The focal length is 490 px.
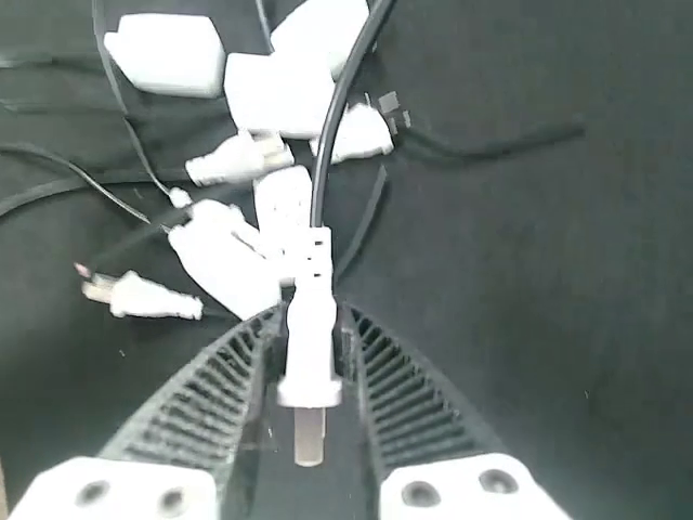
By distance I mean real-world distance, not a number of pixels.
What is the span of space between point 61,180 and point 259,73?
0.120 m

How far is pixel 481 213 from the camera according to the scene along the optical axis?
0.245 m

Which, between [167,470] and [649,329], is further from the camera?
[649,329]

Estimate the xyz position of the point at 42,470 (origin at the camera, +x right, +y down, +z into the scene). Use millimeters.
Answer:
(-136, 100, 226)

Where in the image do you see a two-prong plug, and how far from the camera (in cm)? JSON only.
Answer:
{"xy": [305, 363], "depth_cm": 12.1}

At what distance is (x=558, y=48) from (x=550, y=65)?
0.011 metres

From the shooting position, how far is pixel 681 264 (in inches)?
9.21

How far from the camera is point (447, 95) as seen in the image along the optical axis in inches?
10.31

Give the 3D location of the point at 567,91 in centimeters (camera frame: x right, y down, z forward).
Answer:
(11.9, -8.4, 25.9)

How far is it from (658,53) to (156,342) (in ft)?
0.981

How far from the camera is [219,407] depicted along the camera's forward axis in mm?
94

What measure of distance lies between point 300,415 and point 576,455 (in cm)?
15.3

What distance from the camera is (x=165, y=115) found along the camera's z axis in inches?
10.52

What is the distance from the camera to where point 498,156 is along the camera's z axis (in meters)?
0.252

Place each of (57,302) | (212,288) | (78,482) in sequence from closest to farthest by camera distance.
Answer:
(78,482) → (212,288) → (57,302)

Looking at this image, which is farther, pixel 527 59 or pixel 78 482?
pixel 527 59

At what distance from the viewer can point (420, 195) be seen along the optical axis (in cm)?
24.9

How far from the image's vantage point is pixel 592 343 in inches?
8.94
